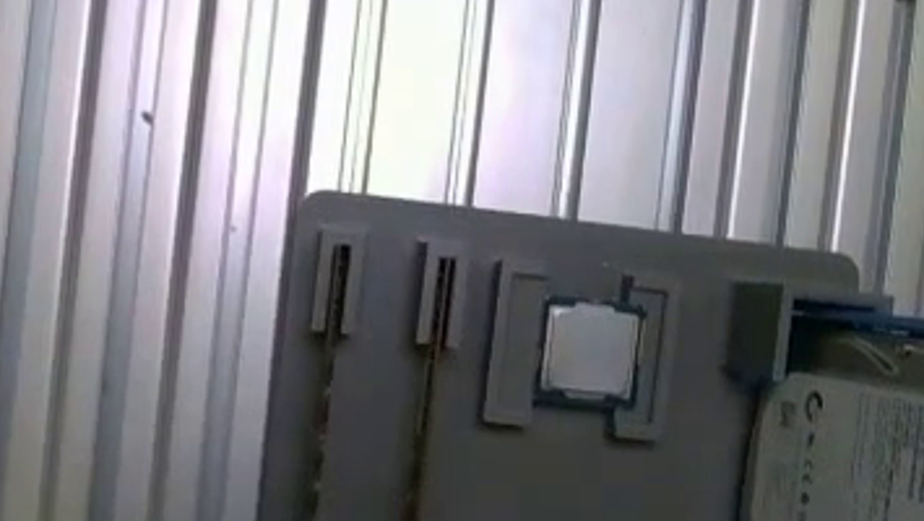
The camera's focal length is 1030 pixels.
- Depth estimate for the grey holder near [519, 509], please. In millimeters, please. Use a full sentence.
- In camera coordinates, the grey holder near [519, 509] has a depth of 370 millimeters.
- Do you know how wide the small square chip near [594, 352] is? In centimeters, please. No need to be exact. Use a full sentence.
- Measured across, the small square chip near [594, 352] comes to 3 centimeters.
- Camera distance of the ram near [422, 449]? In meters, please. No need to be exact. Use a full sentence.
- The depth of the ram near [422, 449] is 0.36 meters.
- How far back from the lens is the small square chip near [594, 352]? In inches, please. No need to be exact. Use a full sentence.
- Relative to the camera, the small square chip near [594, 352] sits at a depth of 14 inches.
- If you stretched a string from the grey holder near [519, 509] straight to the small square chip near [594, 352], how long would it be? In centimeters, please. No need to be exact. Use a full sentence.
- The small square chip near [594, 352] lies at a distance from the grey holder near [519, 509] of about 6 centimeters.
